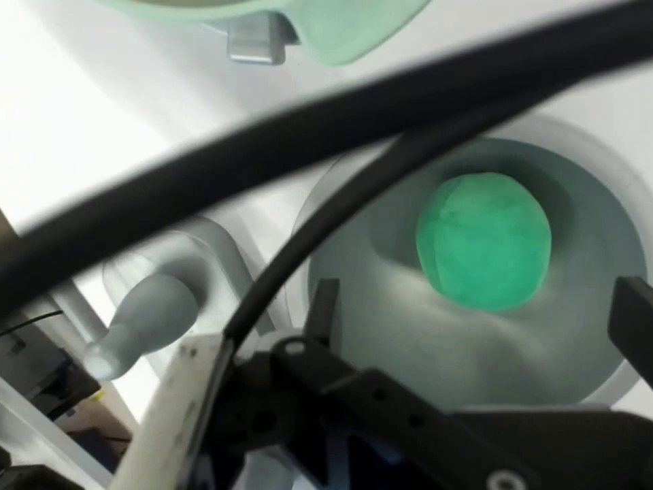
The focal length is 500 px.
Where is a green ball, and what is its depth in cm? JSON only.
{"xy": [484, 235], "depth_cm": 21.1}
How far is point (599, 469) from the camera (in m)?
0.083
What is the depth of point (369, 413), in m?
0.088
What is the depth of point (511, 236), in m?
0.211
